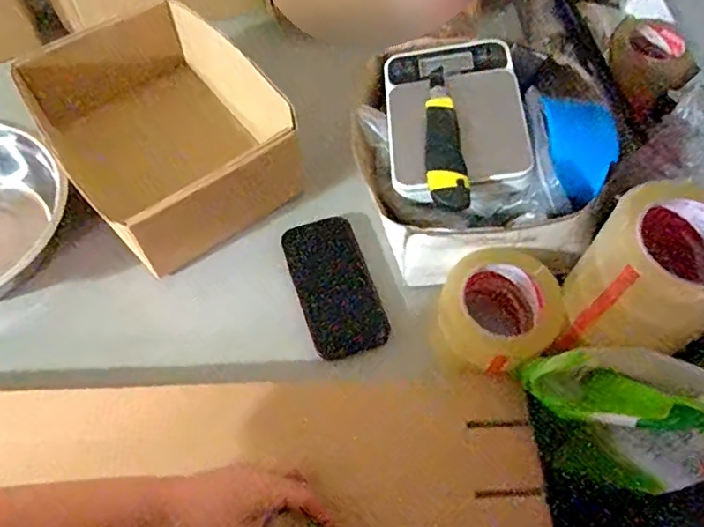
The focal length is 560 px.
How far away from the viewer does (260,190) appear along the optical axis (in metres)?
0.660

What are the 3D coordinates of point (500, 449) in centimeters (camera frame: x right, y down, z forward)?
(13.4, 16.7, 50.3)

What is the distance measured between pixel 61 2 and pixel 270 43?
30.0cm

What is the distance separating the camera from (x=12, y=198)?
2.225 ft

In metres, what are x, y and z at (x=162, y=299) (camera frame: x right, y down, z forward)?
(-0.216, 0.041, 0.638)

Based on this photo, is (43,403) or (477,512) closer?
(477,512)

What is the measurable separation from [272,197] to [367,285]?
164mm

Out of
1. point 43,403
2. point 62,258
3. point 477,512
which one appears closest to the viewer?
point 477,512

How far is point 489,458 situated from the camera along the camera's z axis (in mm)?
501

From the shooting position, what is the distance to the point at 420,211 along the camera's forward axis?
23.73 inches

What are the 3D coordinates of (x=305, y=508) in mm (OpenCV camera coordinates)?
(-36, 188, 428)

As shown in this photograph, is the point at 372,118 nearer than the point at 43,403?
No

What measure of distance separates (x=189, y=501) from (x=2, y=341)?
1.143 ft

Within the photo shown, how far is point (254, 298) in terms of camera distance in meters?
0.687

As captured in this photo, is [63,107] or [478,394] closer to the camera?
[478,394]

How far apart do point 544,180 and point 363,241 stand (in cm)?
22.7

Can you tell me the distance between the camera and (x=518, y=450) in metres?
0.500

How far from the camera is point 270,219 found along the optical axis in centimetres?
66.7

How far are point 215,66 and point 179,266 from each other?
11.76 inches

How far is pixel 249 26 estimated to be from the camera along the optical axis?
34.77 inches

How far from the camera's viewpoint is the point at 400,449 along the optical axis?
0.521 metres

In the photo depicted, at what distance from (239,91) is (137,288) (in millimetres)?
317

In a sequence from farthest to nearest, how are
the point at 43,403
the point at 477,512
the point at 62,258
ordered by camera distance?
the point at 62,258, the point at 43,403, the point at 477,512
